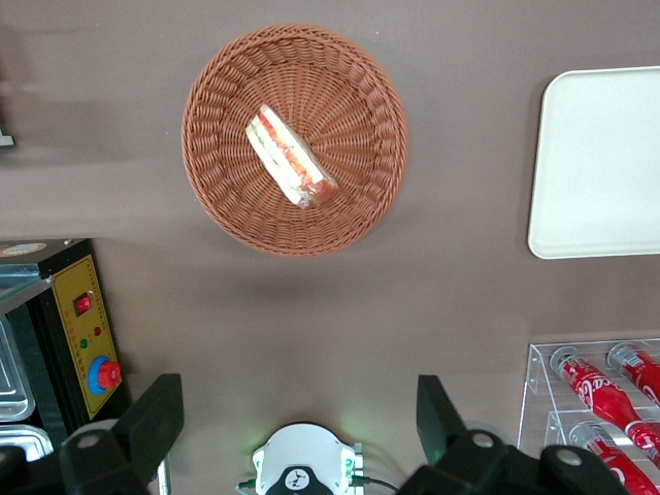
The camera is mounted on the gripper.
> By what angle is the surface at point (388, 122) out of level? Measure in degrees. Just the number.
64
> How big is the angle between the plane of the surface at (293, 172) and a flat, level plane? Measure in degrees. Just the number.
40
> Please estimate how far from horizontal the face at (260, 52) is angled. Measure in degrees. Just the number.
61
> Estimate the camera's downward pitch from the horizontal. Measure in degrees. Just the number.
72
